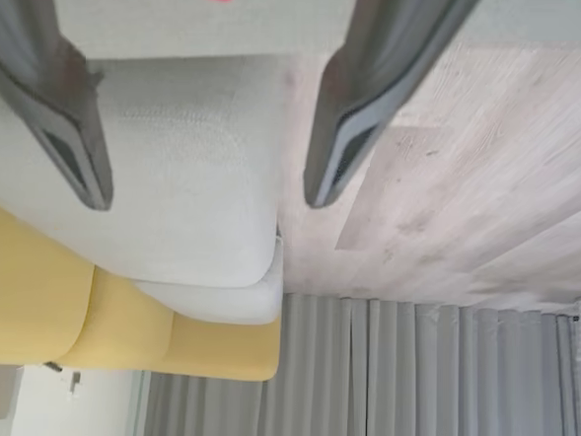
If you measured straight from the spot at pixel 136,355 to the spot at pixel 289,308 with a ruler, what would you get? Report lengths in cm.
168
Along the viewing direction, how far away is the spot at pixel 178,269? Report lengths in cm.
130
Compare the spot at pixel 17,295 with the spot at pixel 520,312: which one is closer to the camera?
spot at pixel 17,295
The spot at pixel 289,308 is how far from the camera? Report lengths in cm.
362
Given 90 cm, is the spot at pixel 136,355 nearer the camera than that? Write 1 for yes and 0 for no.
0
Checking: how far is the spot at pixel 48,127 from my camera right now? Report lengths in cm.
7
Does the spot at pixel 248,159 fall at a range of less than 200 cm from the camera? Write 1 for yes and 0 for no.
1
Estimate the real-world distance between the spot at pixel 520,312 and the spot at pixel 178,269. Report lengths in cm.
307
